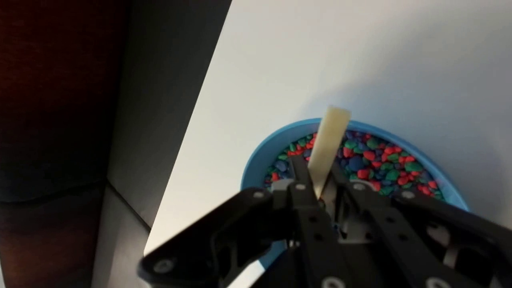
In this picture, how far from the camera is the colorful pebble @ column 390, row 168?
0.212 meters
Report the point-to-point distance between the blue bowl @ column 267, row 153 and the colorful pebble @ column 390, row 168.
0.093 meters
